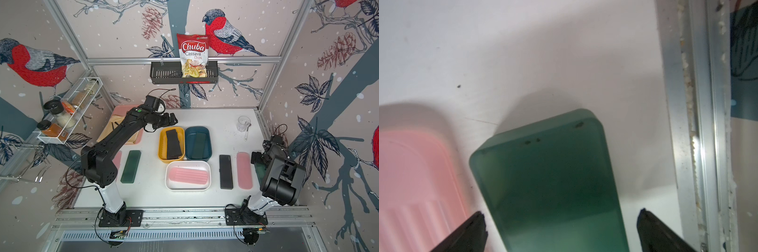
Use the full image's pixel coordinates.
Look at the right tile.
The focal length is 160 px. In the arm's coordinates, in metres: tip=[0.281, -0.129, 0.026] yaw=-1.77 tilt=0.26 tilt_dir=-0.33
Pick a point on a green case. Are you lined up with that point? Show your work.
Green case: at (550, 184)
Where the gripper would land: (561, 201)
Error right in the image ≈ -0.006 m
Error up in the image ≈ 0.026 m
Image right, in the arm's axes = (cos(yaw), sin(yaw)) = (cos(-1.77), sin(-1.77)) = (-0.198, -0.980)
Image up, in the arm's axes = (-sin(yaw), cos(yaw)) = (0.980, -0.198)
Move = error right × image right + error up × image up = -0.006 × (-0.198, -0.980) + 0.026 × (0.980, -0.198) = (0.027, 0.001) m
Goal = tip + move = (0.281, -0.129) + (0.027, 0.001) = (0.308, -0.128) m
Distance to move = √(0.027² + 0.001²) = 0.027 m
Lined up (within 0.02 m)? 0.027 ≥ 0.02, so no
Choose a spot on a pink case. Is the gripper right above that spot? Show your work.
Pink case: at (391, 175)
Where the gripper would land: (561, 201)
Error right in the image ≈ -0.102 m
Error up in the image ≈ 0.023 m
Image right, in the arm's axes = (cos(yaw), sin(yaw)) = (cos(-1.77), sin(-1.77)) = (-0.198, -0.980)
Image up, in the arm's axes = (-sin(yaw), cos(yaw)) = (0.980, -0.198)
Move = error right × image right + error up × image up = -0.102 × (-0.198, -0.980) + 0.023 × (0.980, -0.198) = (0.043, 0.095) m
Goal = tip + move = (0.281, -0.129) + (0.043, 0.095) = (0.324, -0.034) m
Distance to move = √(0.043² + 0.095²) = 0.104 m
Lined up (within 0.02 m)? 0.104 ≥ 0.02, so no
